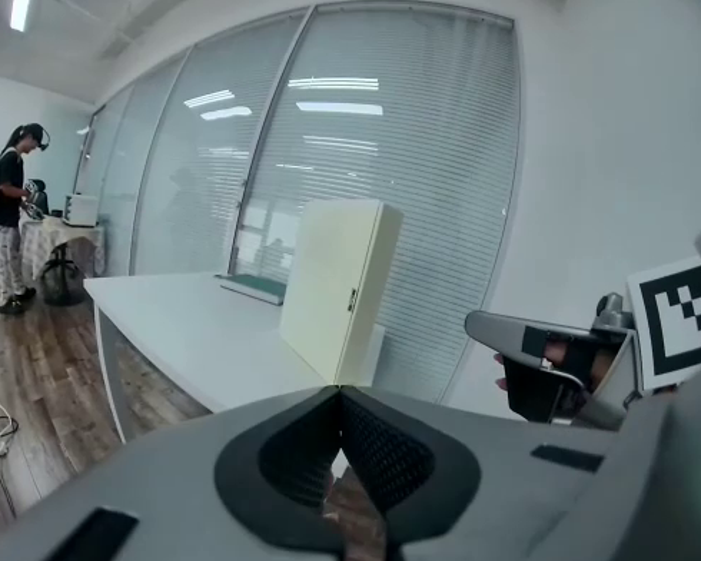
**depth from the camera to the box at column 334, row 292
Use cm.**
36.0 cm.

